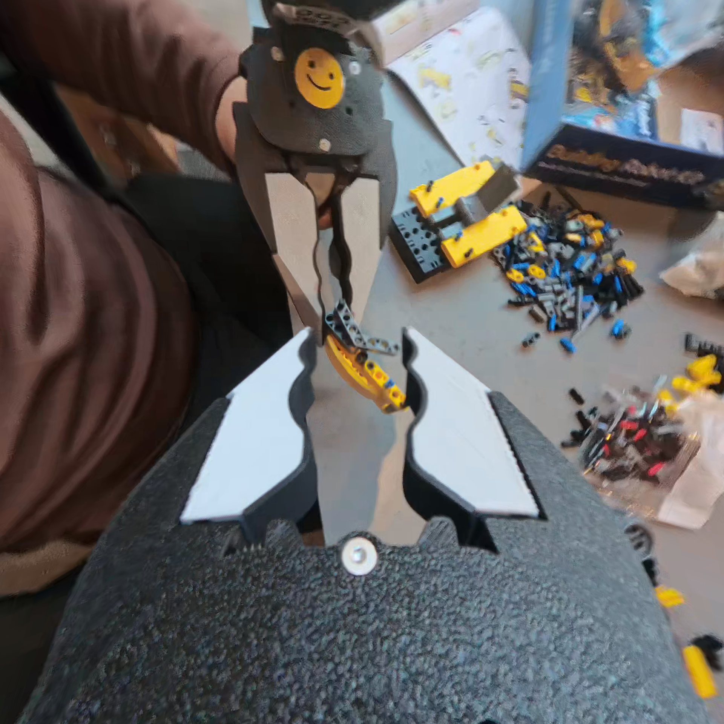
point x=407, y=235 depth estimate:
10.2 inches
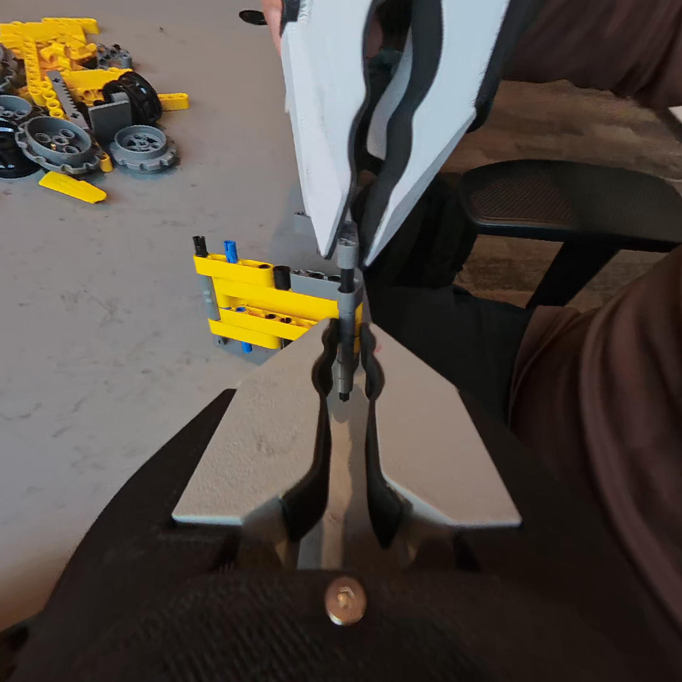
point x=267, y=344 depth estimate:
6.6 inches
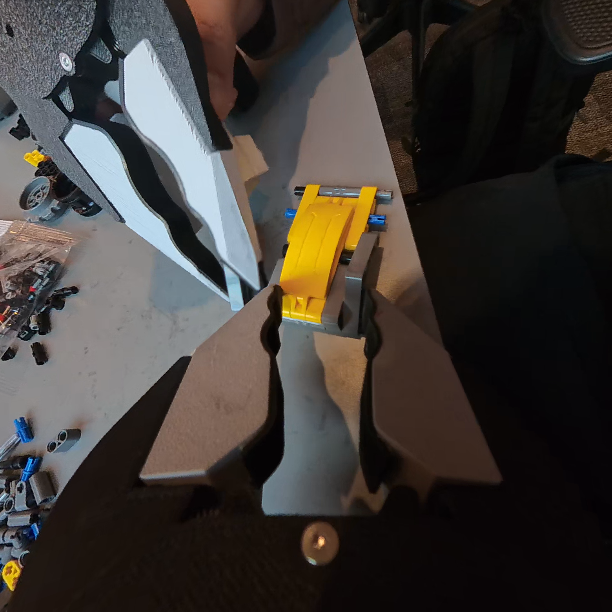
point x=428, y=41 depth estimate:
41.3 inches
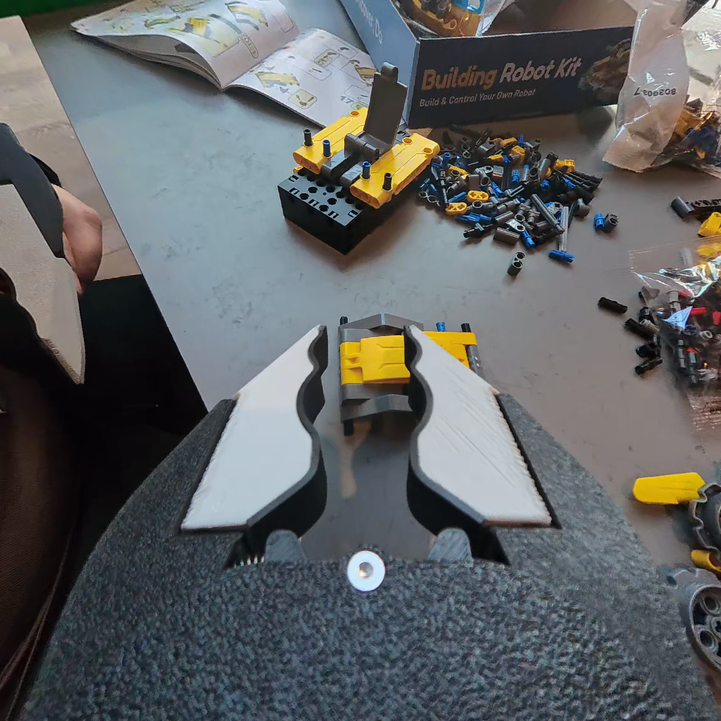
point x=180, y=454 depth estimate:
3.0 inches
